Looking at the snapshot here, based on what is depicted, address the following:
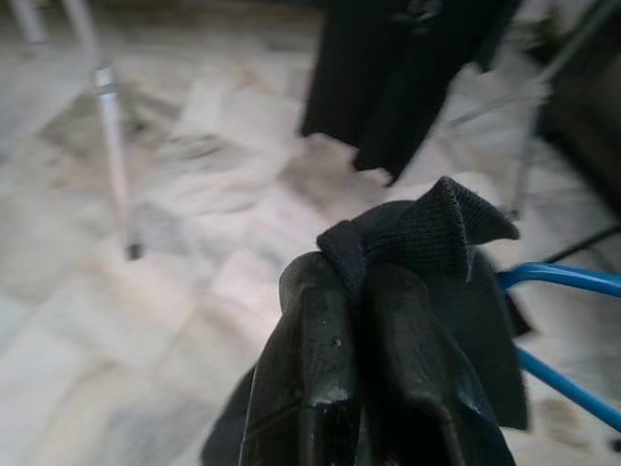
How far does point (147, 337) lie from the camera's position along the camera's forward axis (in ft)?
2.59

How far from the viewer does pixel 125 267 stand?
0.86 meters

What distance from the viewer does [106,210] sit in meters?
0.93

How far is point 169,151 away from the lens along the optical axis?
1.09 m

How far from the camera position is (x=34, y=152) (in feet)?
3.24

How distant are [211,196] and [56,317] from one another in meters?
0.43

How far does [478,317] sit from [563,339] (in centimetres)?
103.7

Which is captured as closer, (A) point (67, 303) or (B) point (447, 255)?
(B) point (447, 255)

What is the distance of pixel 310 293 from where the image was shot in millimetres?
72

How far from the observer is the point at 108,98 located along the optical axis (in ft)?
2.49

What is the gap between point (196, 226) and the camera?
3.113 feet

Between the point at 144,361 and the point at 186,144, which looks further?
the point at 186,144

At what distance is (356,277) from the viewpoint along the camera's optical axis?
3.12 inches

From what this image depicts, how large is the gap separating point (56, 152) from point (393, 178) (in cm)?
85.5

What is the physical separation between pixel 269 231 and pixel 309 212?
0.418 ft

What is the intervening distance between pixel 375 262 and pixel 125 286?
0.86 m

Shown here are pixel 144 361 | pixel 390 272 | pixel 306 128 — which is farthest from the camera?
pixel 306 128

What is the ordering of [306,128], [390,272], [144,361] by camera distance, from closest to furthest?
1. [390,272]
2. [144,361]
3. [306,128]

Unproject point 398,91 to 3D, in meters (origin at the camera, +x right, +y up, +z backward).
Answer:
(0.176, 0.292, -0.815)

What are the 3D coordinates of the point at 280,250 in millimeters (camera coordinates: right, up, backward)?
(-77, -43, -954)

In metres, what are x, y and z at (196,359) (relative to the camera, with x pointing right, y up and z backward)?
(-0.230, -0.249, -0.780)

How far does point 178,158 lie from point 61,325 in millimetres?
503

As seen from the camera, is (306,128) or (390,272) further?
(306,128)
